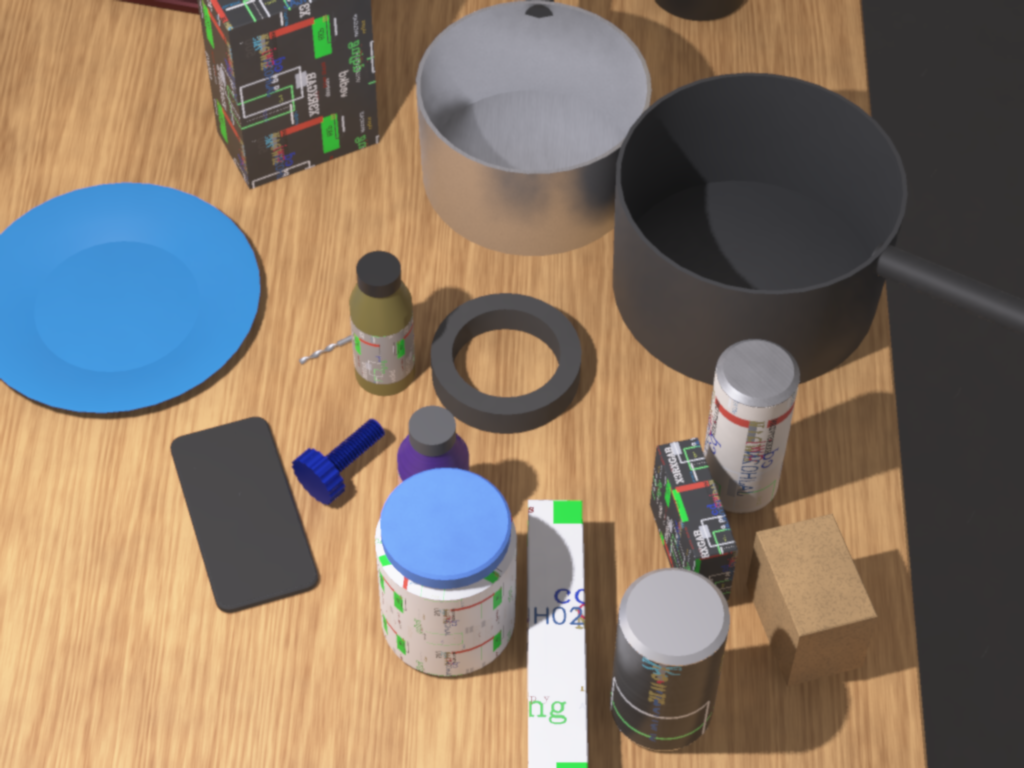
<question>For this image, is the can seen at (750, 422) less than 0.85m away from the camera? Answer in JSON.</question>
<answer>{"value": false}</answer>
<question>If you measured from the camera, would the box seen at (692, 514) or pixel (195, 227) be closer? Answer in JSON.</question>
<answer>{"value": "box seen at (692, 514)"}</answer>
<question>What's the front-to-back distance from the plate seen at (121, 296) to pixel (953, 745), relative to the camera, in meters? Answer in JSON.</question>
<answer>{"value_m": 0.72}</answer>
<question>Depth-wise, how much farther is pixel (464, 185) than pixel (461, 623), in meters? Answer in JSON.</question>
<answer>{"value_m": 0.22}</answer>
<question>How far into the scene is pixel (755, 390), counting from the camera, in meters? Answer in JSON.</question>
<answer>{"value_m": 1.36}</answer>
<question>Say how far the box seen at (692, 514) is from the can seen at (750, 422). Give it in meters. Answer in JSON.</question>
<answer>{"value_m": 0.07}</answer>
